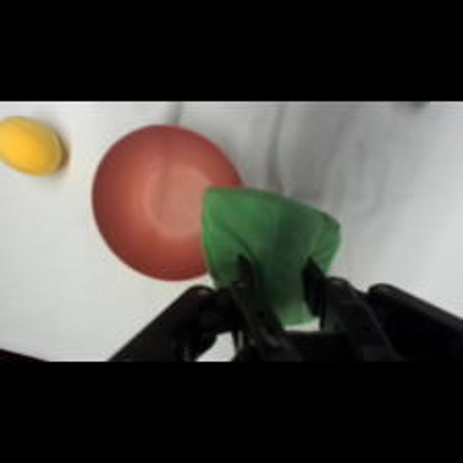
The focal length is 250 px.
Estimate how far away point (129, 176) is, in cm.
30.7
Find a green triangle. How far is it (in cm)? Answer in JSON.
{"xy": [271, 251], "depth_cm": 14.6}
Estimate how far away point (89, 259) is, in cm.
37.0
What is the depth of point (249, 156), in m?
0.315
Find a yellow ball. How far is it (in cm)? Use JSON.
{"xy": [29, 145], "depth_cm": 28.5}
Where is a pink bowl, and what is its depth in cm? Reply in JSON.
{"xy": [156, 201], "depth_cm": 33.5}
